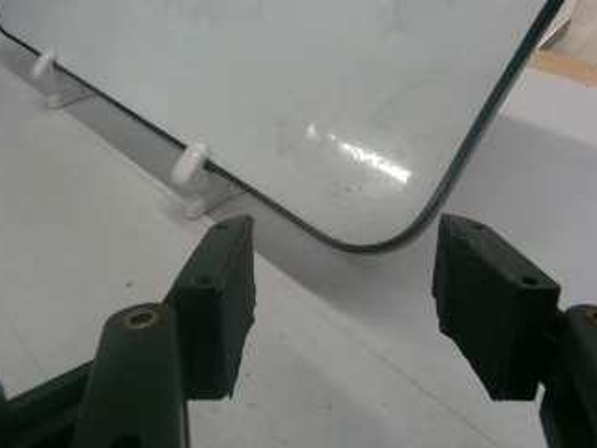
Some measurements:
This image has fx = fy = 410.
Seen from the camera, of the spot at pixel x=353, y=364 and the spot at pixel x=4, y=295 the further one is the spot at pixel x=4, y=295.
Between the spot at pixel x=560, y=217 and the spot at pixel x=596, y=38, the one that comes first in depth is the spot at pixel x=560, y=217.
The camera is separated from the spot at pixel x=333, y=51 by 17.9 cm.
